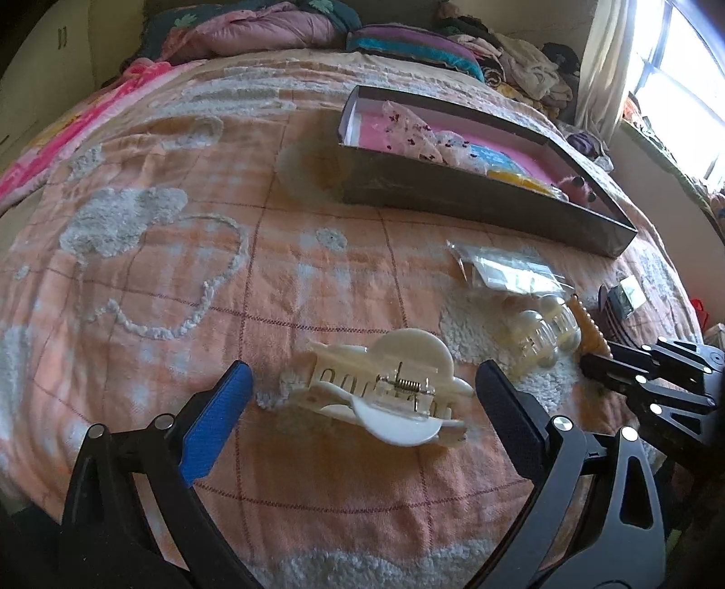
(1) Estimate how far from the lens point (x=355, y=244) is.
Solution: about 15.7cm
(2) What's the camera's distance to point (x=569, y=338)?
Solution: about 11.8cm
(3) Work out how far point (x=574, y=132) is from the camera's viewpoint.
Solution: about 106.1cm
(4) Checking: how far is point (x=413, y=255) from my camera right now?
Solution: about 15.8cm
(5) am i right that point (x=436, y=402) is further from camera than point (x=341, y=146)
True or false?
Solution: false
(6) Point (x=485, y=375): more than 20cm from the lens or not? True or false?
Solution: false
